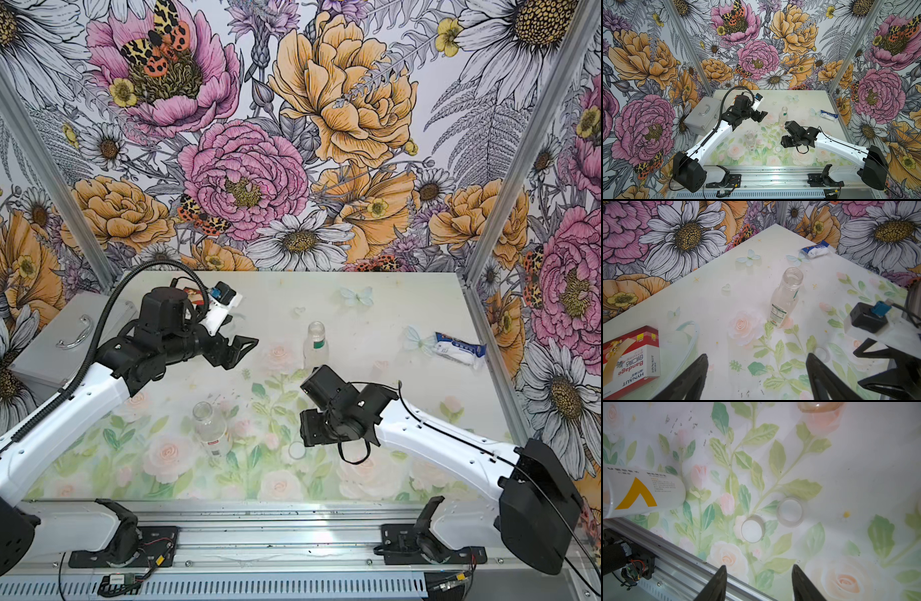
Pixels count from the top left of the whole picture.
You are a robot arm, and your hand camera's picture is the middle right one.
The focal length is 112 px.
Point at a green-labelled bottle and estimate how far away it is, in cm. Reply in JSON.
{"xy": [785, 297], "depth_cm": 24.7}
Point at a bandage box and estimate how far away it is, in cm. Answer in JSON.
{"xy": [632, 361], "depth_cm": 27.3}
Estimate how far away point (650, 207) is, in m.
0.299
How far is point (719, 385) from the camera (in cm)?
28.7
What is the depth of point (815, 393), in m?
0.084
